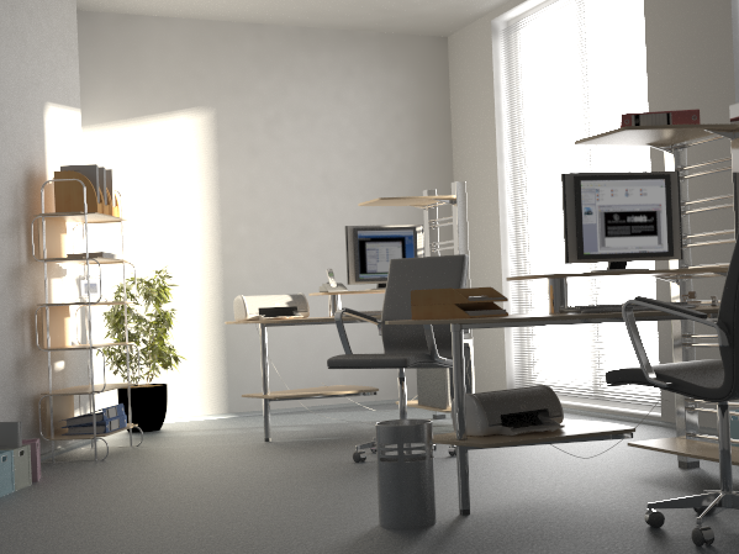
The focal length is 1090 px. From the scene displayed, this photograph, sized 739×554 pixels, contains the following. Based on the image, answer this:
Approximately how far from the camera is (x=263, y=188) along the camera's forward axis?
851 cm

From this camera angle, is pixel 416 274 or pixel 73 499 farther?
pixel 416 274

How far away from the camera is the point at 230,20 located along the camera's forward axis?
8445 millimetres

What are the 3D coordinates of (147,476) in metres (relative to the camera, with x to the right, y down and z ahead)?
(-1.08, 0.98, 5.48)

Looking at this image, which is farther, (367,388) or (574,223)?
(367,388)

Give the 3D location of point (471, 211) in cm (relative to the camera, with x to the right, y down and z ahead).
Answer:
(82, -52, 876)

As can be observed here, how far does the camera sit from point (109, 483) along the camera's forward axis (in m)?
5.35

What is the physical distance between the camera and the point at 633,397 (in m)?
6.95

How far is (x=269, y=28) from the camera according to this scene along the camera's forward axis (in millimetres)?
8570

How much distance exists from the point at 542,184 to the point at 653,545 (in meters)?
4.94

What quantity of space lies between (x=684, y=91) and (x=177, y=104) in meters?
3.89

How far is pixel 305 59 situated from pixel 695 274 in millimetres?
4680

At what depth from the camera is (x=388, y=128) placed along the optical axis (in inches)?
350

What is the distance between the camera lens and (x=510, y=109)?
8372 mm

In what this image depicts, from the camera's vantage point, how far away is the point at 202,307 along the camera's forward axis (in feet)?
27.3

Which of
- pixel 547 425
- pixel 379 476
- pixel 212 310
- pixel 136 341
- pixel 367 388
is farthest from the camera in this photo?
pixel 212 310

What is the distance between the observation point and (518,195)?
8.30 metres

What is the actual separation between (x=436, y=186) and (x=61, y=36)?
324cm

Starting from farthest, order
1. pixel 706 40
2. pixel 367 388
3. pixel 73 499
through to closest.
pixel 367 388 → pixel 706 40 → pixel 73 499

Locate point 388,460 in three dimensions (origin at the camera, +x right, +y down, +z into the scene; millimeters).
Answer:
(69, 678, 4033)

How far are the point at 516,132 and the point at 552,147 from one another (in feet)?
1.32

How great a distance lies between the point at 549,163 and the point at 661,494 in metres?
3.85

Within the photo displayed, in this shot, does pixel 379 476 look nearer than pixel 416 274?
Yes
